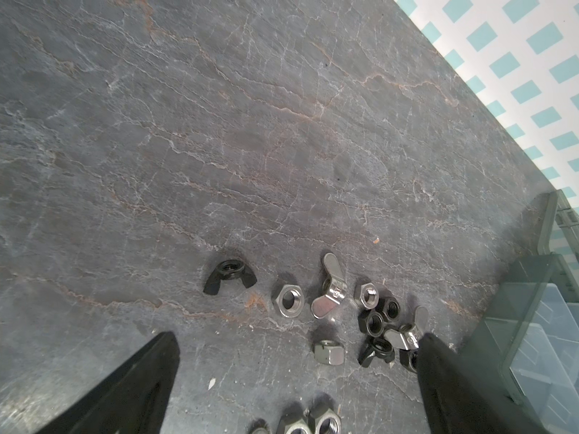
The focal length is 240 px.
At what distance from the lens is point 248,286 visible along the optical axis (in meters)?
0.192

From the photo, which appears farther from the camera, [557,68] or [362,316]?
[557,68]

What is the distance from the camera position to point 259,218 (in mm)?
211

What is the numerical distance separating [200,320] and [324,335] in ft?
0.343

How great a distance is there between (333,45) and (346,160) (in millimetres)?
140

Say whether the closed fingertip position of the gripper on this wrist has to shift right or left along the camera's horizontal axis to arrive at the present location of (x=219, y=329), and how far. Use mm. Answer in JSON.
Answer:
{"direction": "left", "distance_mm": 54}

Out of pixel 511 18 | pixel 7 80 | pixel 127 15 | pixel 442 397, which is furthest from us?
pixel 511 18

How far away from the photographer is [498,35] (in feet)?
1.180

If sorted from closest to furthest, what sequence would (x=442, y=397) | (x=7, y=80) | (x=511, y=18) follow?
(x=442, y=397) < (x=7, y=80) < (x=511, y=18)

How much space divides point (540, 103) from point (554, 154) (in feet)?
0.363

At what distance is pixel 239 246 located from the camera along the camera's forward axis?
200 millimetres

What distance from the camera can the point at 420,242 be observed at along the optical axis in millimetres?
282

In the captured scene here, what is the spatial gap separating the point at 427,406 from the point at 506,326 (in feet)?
0.852

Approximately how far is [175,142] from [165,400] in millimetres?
166

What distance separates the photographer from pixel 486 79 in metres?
0.409

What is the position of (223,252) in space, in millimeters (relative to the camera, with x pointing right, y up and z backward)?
(-52, -26, -194)

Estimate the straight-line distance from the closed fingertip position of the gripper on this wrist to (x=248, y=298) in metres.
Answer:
0.105

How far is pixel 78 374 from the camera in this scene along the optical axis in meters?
0.148

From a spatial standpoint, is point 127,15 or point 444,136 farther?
point 444,136

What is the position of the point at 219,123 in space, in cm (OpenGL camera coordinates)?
(-6.2, 7.8, -21.3)

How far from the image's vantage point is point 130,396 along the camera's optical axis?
0.072 meters

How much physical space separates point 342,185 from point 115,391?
0.226 meters

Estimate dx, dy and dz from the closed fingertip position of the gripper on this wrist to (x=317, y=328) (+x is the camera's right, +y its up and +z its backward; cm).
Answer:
(2.3, -4.2, -11.7)

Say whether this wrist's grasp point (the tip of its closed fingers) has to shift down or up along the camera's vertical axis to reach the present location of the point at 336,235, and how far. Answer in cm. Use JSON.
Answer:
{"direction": "up", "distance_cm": 3.1}

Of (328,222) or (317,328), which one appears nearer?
(317,328)

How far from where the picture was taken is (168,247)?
0.589ft

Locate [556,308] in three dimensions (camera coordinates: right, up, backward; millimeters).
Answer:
(311, -100, -280)
